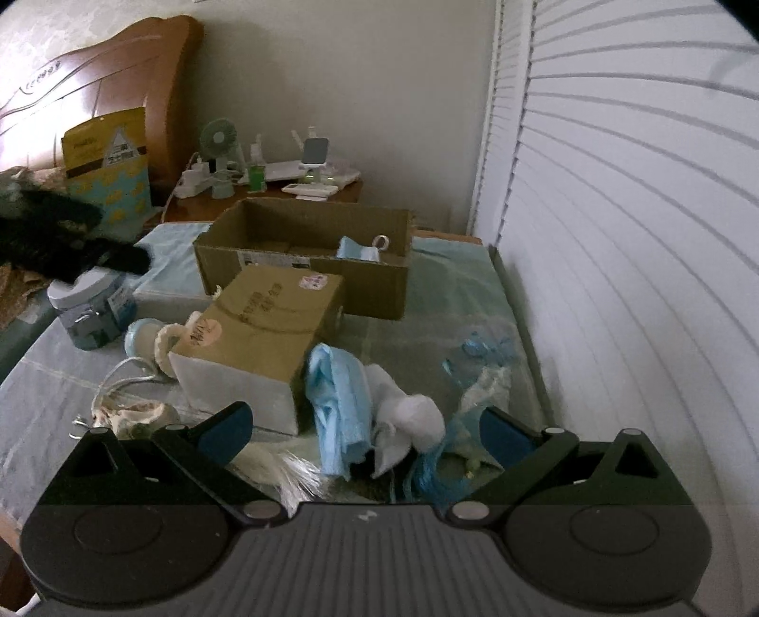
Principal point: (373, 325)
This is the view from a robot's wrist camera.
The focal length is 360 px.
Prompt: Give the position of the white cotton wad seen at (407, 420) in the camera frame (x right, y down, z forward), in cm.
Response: 2.4, 5.7, 20.5

